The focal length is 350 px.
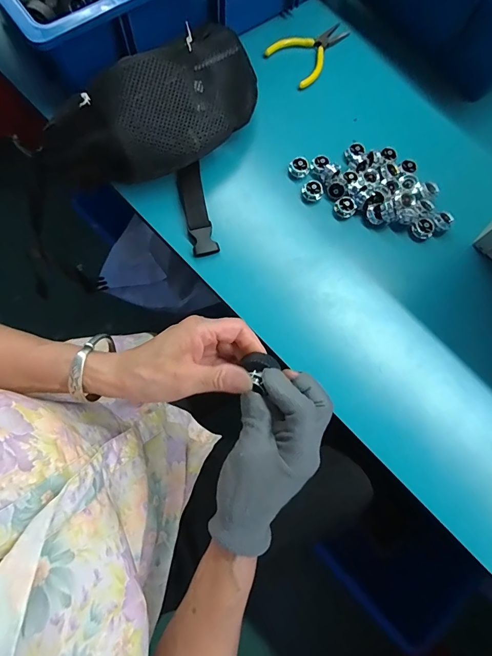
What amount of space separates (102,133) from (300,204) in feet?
0.765

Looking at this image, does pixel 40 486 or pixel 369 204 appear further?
pixel 369 204

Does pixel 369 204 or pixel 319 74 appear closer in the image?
pixel 369 204

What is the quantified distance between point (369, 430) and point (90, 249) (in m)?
0.920

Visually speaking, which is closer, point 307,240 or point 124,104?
point 124,104

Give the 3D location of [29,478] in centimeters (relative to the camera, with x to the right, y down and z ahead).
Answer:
(-13.2, 9.2, 21.5)

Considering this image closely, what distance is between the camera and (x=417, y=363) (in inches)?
15.64

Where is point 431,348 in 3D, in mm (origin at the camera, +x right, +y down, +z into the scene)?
(211, 24, 402)

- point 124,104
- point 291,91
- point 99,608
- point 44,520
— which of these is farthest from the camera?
point 291,91

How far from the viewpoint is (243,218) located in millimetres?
434

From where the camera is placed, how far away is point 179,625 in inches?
11.35

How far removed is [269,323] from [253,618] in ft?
3.302

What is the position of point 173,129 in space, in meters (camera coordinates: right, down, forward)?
(-0.078, -0.214, 0.382)

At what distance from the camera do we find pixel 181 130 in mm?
385

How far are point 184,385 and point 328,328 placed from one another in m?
0.200

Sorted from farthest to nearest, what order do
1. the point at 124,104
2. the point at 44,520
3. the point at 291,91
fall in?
the point at 291,91 → the point at 124,104 → the point at 44,520

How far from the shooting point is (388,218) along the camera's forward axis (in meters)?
0.420

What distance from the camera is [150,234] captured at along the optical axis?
0.735m

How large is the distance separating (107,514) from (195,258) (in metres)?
0.271

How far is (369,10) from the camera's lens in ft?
1.781

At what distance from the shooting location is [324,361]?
0.392 m

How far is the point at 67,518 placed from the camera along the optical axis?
223 millimetres
